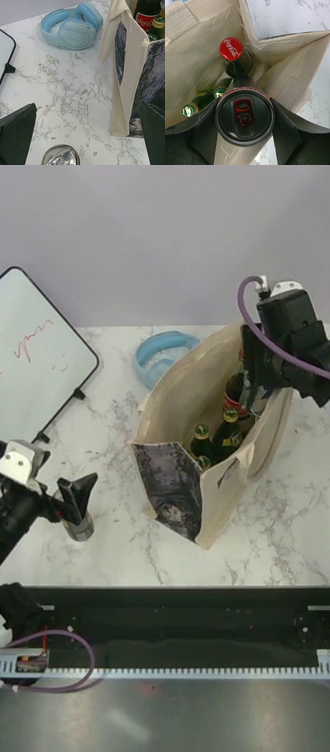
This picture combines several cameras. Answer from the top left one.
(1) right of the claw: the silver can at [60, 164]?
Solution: no
